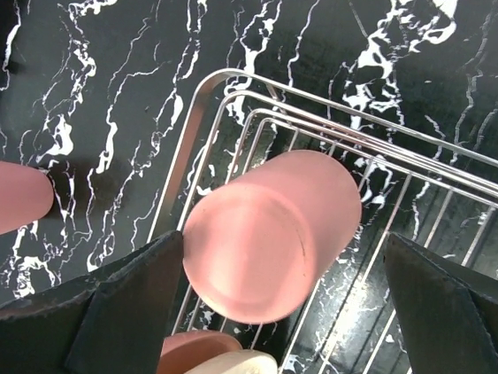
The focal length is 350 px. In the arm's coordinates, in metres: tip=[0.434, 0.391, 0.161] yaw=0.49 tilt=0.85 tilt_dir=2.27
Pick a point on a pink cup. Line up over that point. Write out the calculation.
Pink cup: pixel (26, 190)
Going straight down, the gripper lands at: (282, 239)
Offset right in the picture ≈ -0.272 m
Offset up in the picture ≈ 0.016 m
Picture right, in the arm's axes = (cos(yaw), sin(yaw)) = (cos(0.49), sin(0.49)) = (0.882, 0.471)
Picture up, in the arm's axes = (-sin(yaw), cos(yaw)) = (-0.471, 0.882)
Move = offset right × picture right + offset up × picture up = -0.272 × (0.882, 0.471) + 0.016 × (-0.471, 0.882) = (-0.247, -0.114) m
New position = tip + move = (0.434, 0.391) + (-0.247, -0.114) = (0.187, 0.277) m
Distance to move = √((-0.247)² + (-0.114)²) = 0.272 m
Lined up already (within 0.02 m)? 0.272 ≥ 0.02, so no
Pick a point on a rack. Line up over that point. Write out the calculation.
Rack: pixel (276, 117)
Going straight down, the gripper lands at: (282, 239)
Offset right in the picture ≈ -0.040 m
Offset up in the picture ≈ 0.077 m
Picture right, in the arm's axes = (cos(yaw), sin(yaw)) = (cos(0.49), sin(0.49)) = (0.882, 0.471)
Picture up, in the arm's axes = (-sin(yaw), cos(yaw)) = (-0.471, 0.882)
Move = offset right × picture right + offset up × picture up = -0.040 × (0.882, 0.471) + 0.077 × (-0.471, 0.882) = (-0.072, 0.049) m
New position = tip + move = (0.434, 0.391) + (-0.072, 0.049) = (0.362, 0.440) m
Distance to move = √((-0.072)² + 0.049²) = 0.087 m
Lined up already (within 0.02 m)? 0.087 ≥ 0.02, so no
